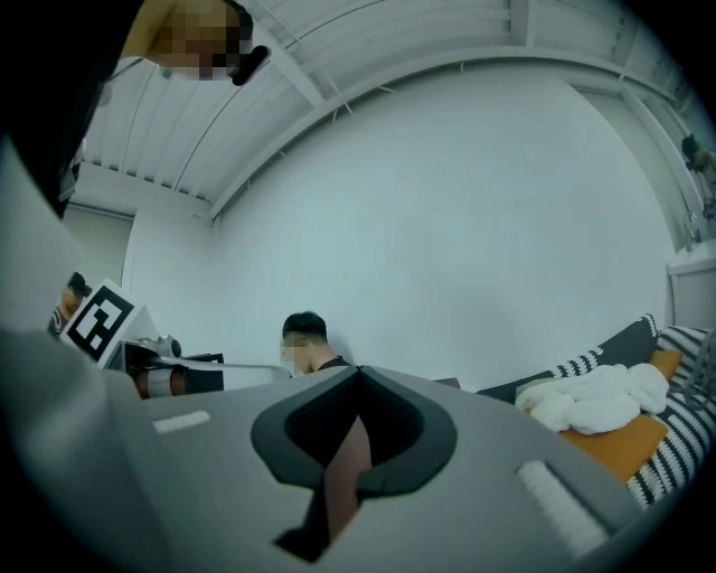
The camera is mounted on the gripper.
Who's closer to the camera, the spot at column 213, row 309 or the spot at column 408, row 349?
spot at column 408, row 349
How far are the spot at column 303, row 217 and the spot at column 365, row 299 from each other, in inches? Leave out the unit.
23.4
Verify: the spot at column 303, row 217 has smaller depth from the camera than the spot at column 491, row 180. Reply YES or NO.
NO
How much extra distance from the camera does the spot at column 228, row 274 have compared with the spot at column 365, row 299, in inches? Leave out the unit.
18.3
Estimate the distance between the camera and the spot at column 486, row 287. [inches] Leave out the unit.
22.3
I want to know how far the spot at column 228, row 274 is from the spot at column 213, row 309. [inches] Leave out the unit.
18.4
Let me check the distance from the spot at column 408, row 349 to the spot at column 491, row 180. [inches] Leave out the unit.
33.0
